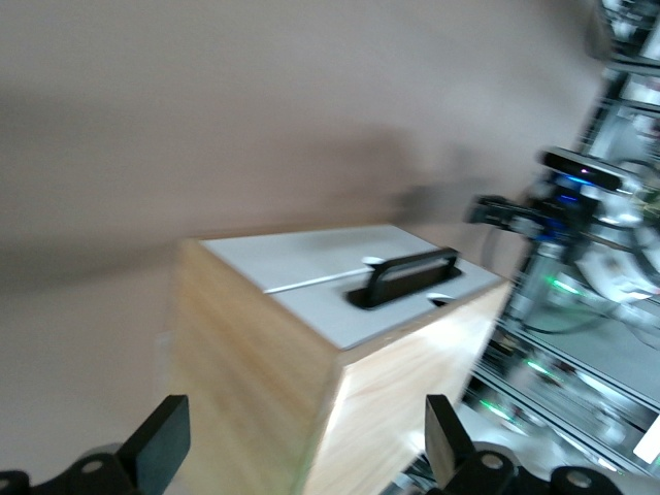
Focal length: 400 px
How far is the drawer at 356,318 from the end of the gripper fingers?
Answer:
~15.9 cm.
To center the gripper on the handle at 402,277, go left or right?
Answer:
Right.
in gripper frame, up/down to the handle at 402,277?
Answer:
Up: 1.7 cm.
How far must you still advance to be level with the handle at 402,277?
Answer:
~22.6 cm.
